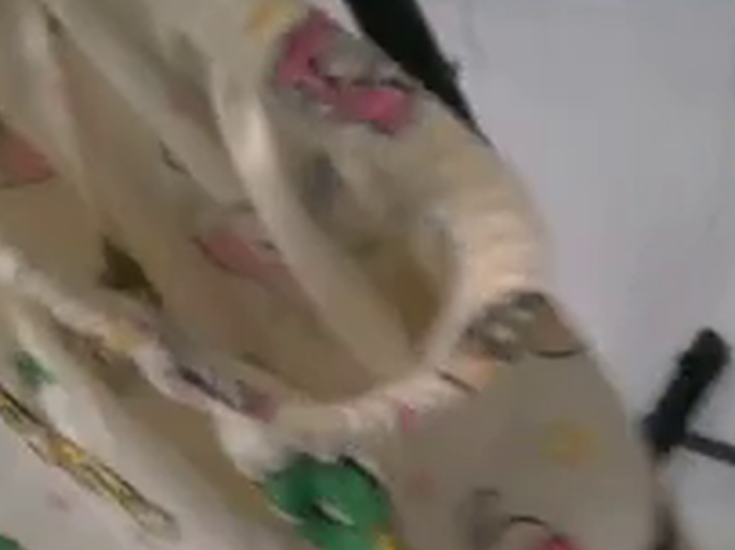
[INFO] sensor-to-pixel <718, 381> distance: 4.2ft
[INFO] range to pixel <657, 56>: 5.5ft
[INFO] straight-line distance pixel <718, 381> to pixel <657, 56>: 1.8ft
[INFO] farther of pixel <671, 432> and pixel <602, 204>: Pixel <602, 204>
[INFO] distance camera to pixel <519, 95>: 5.7ft
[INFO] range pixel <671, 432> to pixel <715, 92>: 1.7ft
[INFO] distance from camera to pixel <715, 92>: 5.2ft
